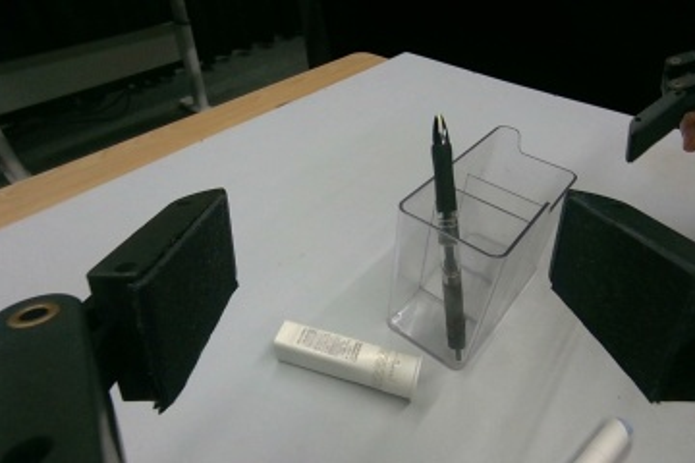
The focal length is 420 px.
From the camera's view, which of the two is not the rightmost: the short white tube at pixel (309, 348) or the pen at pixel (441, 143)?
the short white tube
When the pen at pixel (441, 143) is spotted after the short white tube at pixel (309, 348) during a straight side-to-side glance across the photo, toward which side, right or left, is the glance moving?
right
